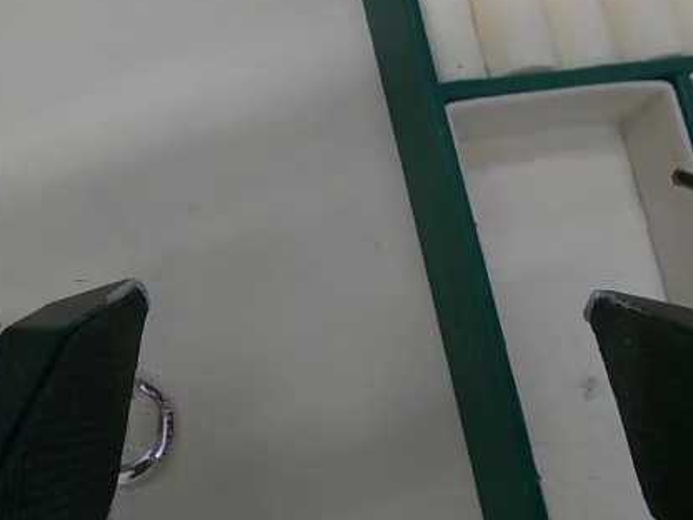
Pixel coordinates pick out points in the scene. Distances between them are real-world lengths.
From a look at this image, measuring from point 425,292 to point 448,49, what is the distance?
0.169ft

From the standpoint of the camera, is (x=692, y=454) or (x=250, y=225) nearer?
(x=692, y=454)

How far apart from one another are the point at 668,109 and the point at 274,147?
0.085 metres

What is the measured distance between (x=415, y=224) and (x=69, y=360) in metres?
0.091

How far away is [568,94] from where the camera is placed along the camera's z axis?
13.4cm

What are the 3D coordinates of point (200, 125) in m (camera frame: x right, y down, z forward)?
(-0.032, -0.030, 0.143)

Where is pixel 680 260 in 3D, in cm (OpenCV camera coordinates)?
(7.2, 0.0, 14.2)

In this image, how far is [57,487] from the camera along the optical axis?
66 millimetres

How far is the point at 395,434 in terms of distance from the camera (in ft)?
0.445

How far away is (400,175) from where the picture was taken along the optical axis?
0.148 m

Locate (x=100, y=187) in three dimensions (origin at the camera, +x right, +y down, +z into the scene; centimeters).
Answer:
(-5.2, -1.5, 13.6)

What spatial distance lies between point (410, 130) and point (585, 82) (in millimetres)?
37

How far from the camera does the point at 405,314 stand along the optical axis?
142 mm

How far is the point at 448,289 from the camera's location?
5.23 inches

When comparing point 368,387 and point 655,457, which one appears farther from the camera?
point 368,387

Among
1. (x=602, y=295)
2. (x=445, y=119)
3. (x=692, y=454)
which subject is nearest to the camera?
(x=692, y=454)

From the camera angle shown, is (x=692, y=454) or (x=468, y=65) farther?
(x=468, y=65)

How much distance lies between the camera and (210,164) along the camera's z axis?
14.1 centimetres

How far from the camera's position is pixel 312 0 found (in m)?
0.154

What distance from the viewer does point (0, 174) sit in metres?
0.133

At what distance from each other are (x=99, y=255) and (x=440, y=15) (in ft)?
0.285

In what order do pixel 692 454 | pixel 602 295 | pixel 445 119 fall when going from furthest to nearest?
pixel 445 119
pixel 602 295
pixel 692 454
